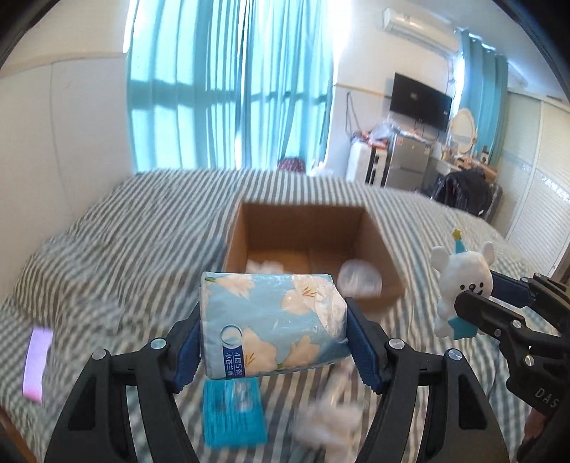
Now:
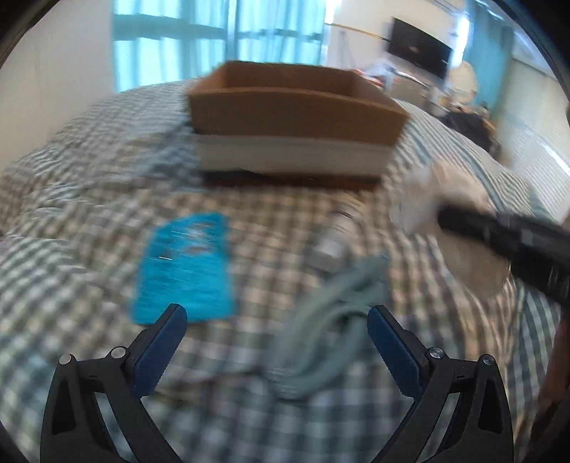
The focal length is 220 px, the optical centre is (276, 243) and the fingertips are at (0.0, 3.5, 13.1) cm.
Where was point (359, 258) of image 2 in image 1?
[350, 400]
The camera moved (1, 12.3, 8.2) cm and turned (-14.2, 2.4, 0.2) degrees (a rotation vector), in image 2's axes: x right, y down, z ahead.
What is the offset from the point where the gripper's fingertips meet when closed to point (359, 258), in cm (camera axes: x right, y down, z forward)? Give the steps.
In image 1: (350, 400)
Lens distortion: too large to triangulate
Depth ≈ 16.9 cm
Right of the camera ≈ 6.7 cm
Down from the camera ≈ 1.2 cm
From the fingertips = (right, down, depth) − fingertips = (6.7, 1.2, 16.9) − (0.0, 3.5, 13.1) = (6.7, -2.3, 3.8) cm
Between the fingers? no
